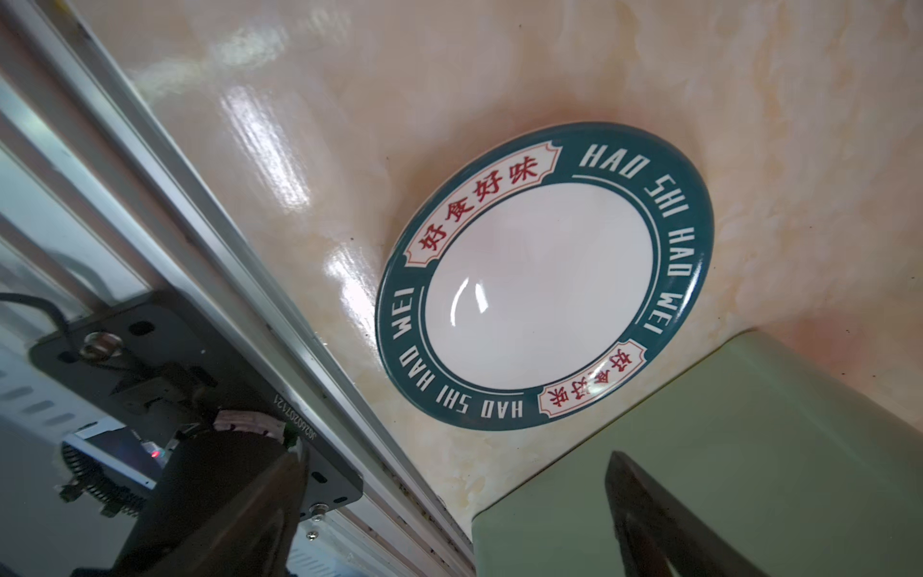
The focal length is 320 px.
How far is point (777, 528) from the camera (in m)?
0.182
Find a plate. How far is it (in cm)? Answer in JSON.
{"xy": [546, 271], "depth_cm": 17.1}
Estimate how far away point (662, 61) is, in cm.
13.4
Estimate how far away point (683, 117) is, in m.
0.148
